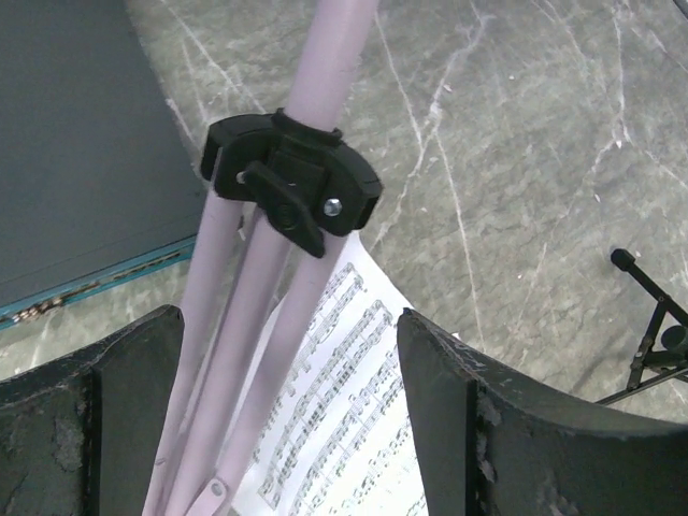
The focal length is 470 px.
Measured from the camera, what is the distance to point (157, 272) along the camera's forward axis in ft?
1.210

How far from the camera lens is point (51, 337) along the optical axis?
1.108 ft

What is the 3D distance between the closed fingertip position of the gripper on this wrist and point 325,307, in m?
0.245

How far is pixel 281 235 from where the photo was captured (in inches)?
6.33

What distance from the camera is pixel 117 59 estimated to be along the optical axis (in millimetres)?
365

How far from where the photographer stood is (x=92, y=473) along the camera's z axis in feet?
0.276

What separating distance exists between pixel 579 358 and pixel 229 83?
411 mm

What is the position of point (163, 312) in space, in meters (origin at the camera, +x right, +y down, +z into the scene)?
(-0.052, 0.016, 0.130)

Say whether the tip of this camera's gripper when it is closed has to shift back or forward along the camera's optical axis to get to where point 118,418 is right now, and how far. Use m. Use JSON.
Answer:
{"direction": "back", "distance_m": 0.052}

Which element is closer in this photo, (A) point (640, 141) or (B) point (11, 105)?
(B) point (11, 105)

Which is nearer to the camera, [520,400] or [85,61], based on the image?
[520,400]

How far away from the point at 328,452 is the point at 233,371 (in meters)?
0.212

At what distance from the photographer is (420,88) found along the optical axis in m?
0.478

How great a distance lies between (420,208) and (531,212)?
0.374ft

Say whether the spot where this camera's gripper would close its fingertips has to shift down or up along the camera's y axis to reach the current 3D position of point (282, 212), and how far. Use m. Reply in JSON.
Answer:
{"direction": "up", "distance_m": 0.033}

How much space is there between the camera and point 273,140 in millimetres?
148

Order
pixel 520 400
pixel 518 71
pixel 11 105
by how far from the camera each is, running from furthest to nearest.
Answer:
pixel 518 71
pixel 11 105
pixel 520 400

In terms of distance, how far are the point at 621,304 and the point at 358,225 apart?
1.312 feet

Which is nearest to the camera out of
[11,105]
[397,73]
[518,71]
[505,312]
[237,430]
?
[237,430]

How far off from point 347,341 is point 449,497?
11.61 inches

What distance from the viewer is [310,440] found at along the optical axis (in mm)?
361

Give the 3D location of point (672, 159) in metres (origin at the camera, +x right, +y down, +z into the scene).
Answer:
(0.353, -0.106, 0.527)

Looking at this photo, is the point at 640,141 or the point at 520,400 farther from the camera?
the point at 640,141

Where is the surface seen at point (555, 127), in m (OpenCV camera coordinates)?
(0.220, -0.137, 0.503)

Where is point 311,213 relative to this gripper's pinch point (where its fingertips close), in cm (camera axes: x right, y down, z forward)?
(0.7, -3.3, 0.5)

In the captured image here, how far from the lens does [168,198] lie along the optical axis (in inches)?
13.53

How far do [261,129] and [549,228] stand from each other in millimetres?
391
